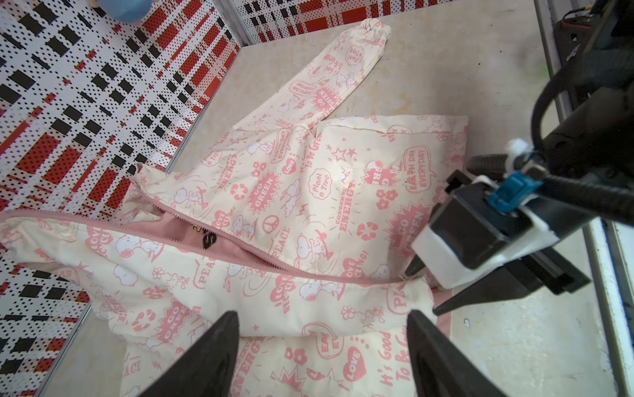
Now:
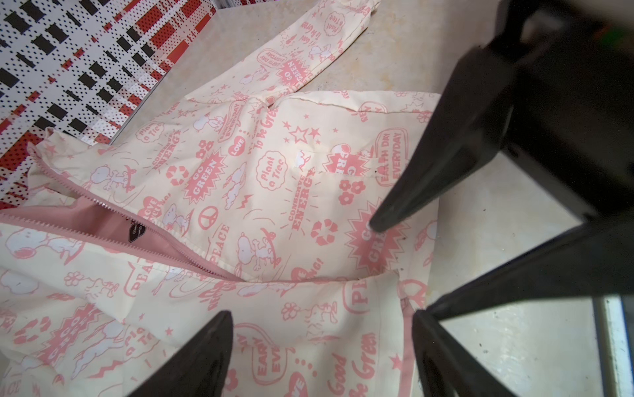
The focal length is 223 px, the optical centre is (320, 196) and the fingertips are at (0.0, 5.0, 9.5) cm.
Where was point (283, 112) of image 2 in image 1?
[325, 137]
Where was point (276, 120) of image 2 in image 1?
[321, 144]
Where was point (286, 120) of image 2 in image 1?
[328, 143]
